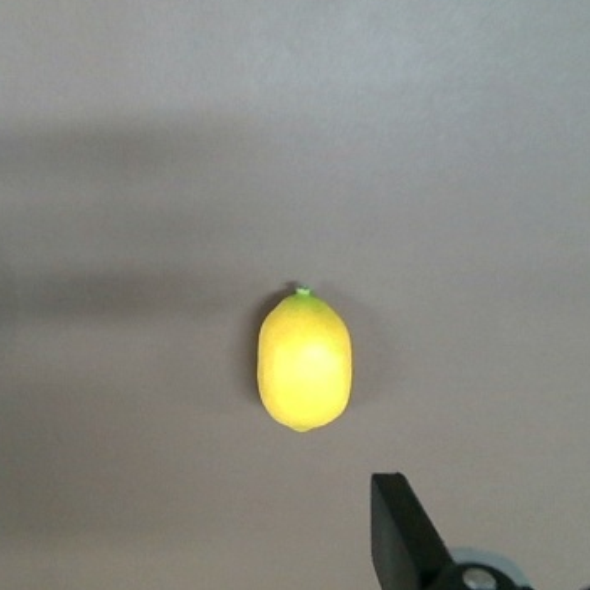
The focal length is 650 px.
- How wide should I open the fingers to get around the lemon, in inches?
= 2.2
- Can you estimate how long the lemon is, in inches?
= 3.5
